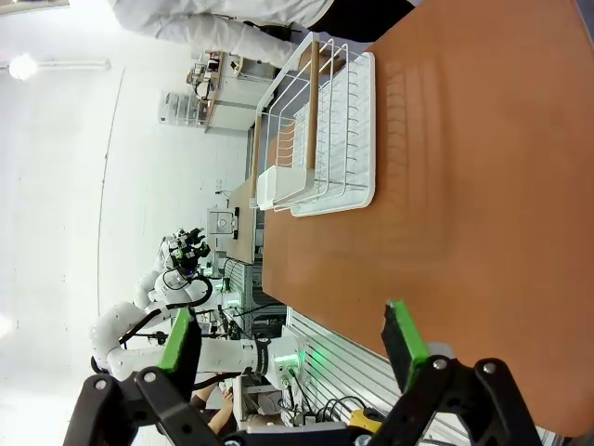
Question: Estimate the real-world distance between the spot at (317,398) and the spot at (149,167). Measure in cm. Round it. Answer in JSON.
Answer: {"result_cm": 499}

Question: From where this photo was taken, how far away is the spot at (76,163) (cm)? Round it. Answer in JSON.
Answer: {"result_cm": 458}

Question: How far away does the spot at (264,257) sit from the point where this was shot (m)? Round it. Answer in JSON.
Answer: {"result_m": 1.30}

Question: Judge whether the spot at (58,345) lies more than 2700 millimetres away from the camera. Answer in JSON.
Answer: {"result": true}

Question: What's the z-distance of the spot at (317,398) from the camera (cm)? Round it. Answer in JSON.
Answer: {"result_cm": 93}

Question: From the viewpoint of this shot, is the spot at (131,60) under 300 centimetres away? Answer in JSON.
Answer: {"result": false}

